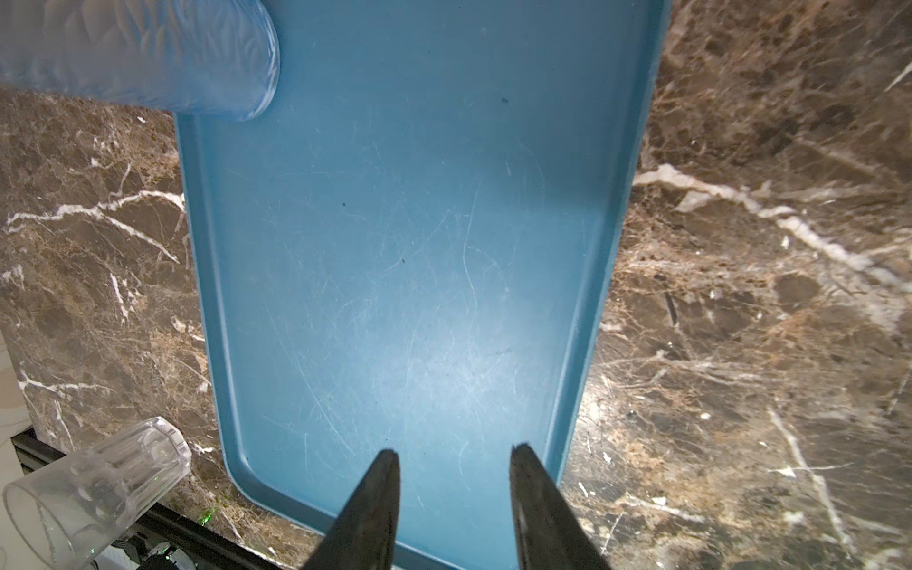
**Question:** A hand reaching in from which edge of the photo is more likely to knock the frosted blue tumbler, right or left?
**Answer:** left

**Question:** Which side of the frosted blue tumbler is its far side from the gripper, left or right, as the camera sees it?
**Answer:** left

